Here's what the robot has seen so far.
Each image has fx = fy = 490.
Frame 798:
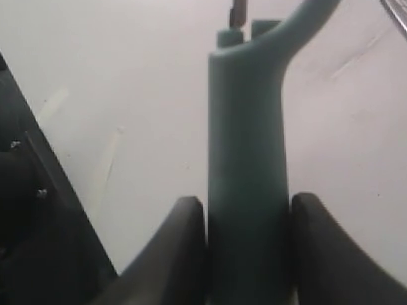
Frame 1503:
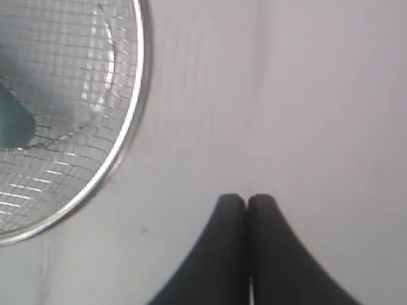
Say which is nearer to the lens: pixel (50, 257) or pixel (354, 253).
pixel (354, 253)
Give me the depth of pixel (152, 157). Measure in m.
roughly 0.283 meters
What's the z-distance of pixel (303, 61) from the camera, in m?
roughly 0.253 meters
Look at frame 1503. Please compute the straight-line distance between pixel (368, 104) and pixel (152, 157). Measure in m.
roughly 0.123 meters
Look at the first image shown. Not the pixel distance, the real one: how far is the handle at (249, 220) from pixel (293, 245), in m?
roughly 0.011 meters
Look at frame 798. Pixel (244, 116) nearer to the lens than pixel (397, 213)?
yes
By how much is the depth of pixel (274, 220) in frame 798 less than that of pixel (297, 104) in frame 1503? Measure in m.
0.150 meters
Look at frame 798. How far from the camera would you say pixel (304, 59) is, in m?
roughly 0.336 meters
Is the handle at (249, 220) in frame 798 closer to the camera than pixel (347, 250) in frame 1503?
yes
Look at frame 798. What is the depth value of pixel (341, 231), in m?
roughly 0.095 meters
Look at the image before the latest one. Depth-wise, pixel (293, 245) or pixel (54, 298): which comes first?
pixel (293, 245)
